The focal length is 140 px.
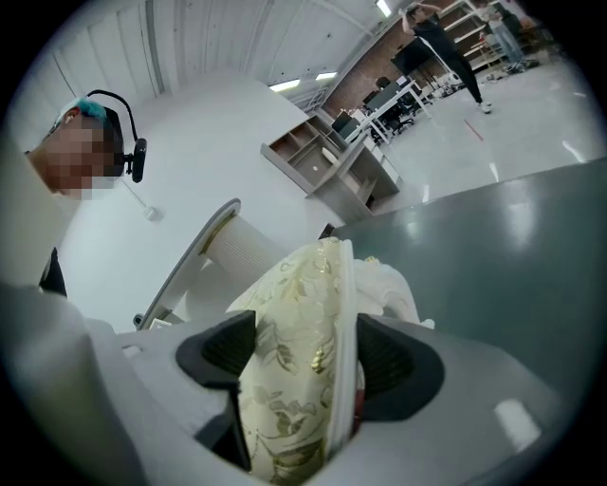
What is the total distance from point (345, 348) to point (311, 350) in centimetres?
2.0

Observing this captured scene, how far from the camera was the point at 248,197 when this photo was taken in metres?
1.055

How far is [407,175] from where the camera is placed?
1209mm

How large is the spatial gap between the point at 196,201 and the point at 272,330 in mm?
1155

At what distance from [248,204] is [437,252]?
115.5 centimetres

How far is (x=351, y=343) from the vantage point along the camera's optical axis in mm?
71

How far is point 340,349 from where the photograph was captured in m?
0.069

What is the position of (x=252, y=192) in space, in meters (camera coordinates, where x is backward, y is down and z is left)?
(-1.079, -0.395, 0.424)

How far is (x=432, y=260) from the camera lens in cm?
39.3

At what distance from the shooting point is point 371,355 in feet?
0.200

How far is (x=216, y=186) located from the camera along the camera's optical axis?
0.959m

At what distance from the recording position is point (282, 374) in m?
0.069

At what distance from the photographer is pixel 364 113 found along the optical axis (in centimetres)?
231.2

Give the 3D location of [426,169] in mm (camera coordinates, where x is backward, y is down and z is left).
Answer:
(-1025, -676, -1131)

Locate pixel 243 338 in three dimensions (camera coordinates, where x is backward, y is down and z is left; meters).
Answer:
(-0.069, 0.056, 0.036)
